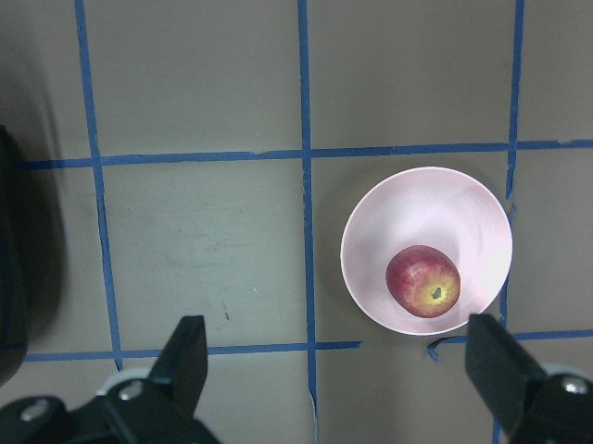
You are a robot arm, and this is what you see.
In the photo, the bowl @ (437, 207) is found to the right of the gripper.
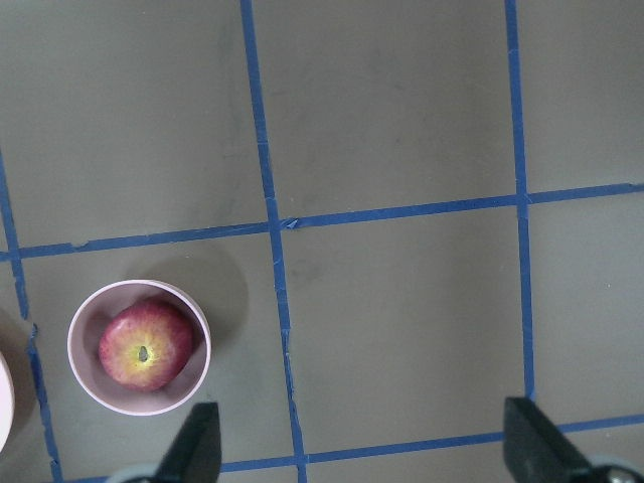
In the photo, the plate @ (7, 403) is found to the left of the gripper.
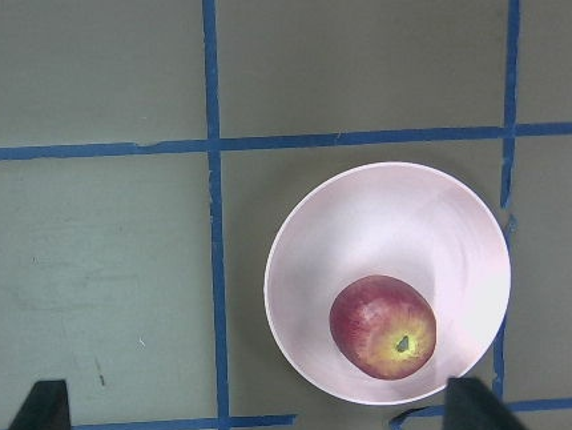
In the photo, the apple is found to the right of the gripper.
